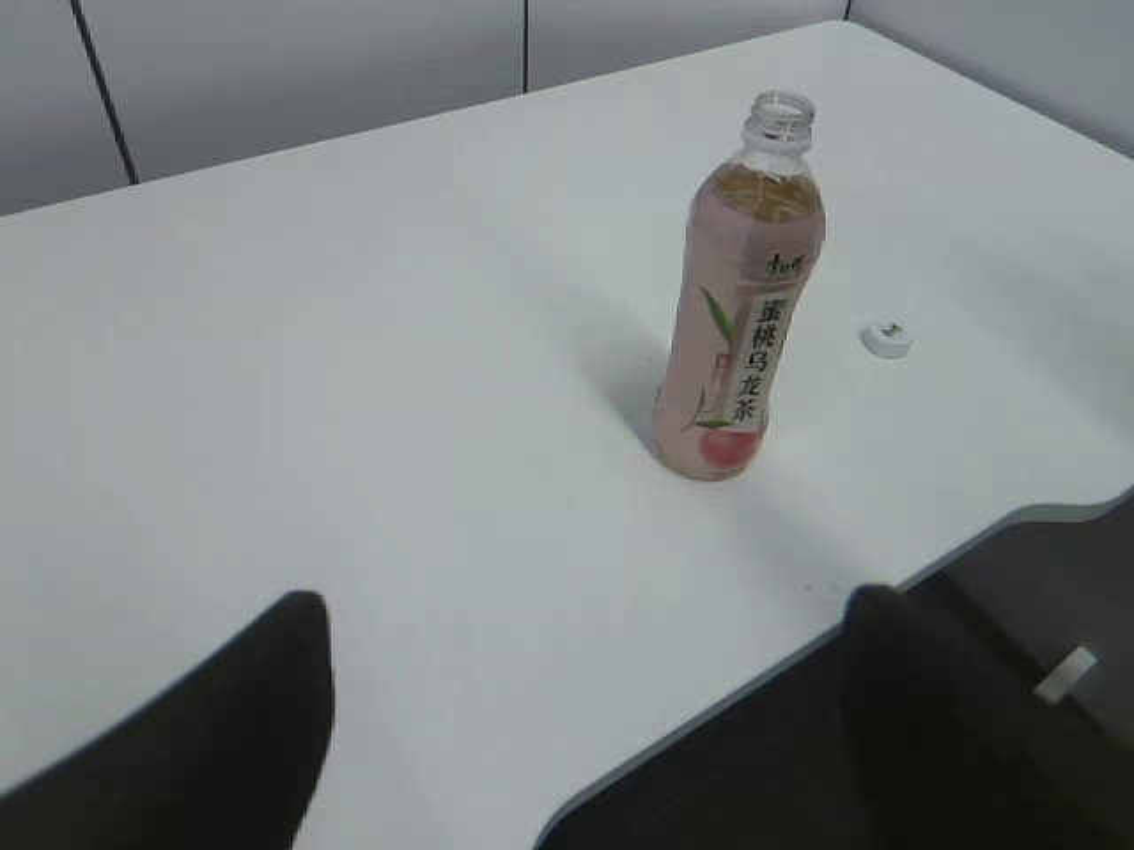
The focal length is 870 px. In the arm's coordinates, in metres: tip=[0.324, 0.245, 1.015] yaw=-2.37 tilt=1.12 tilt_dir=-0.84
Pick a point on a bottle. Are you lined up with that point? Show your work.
Bottle: at (757, 222)
Spot straight below the gripper: below the image
Offset right in the image ≈ 0.072 m
Offset up in the image ≈ 0.213 m
Image right, in the arm's axes = (cos(yaw), sin(yaw)) = (cos(-2.37), sin(-2.37)) = (-0.717, -0.697)
Image up, in the arm's axes = (-sin(yaw), cos(yaw)) = (0.697, -0.717)
Move = offset right * image right + offset up * image up = 0.072 * (-0.717, -0.697) + 0.213 * (0.697, -0.717) = (0.097, -0.203) m
New position = tip + move = (0.324, 0.245) + (0.097, -0.203) = (0.421, 0.042) m
Distance to move = sqrt(0.097^2 + (-0.203)^2) = 0.225 m
Lined up (within 0.02 m)? 0.225 >= 0.02, so no
